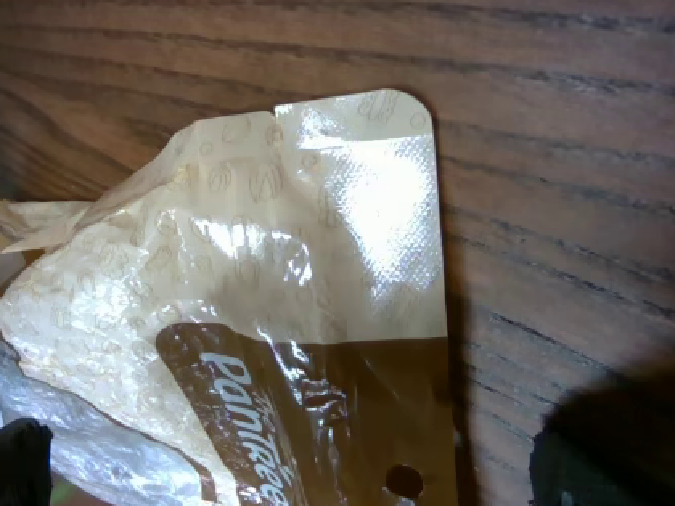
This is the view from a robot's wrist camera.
Relative to the camera, pixel 535,212 sits at a depth of 0.084 m.
From where the picture was taken, pixel 106,71 is about 0.130 m away.
Of the two, pixel 564,373 and pixel 310,498, the one nearest the camera is pixel 564,373.
From where the picture was taken, pixel 229,2 is about 0.101 m away.
The range from the camera to pixel 664,283 is 0.078 m.
Pixel 158,320 sits 0.115 m from the camera.
The direct distance between pixel 564,373 and pixel 106,71 works out to 0.125 m.
